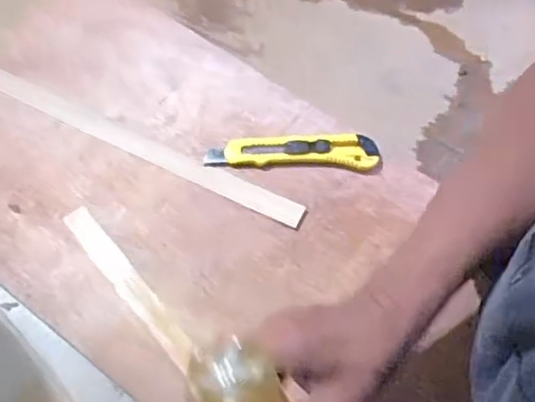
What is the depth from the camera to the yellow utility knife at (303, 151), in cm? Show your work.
Edges: (207, 151), (381, 158)
True size across the line of sight ≈ 16.6 cm
Size in pixels = √((381 - 207)² + (158 - 151)²) = 174 px
Focal length ≈ 580 px
Distance = focal length × true size / size in pixels = 580 × 16.6 / 174 = 55.3 cm
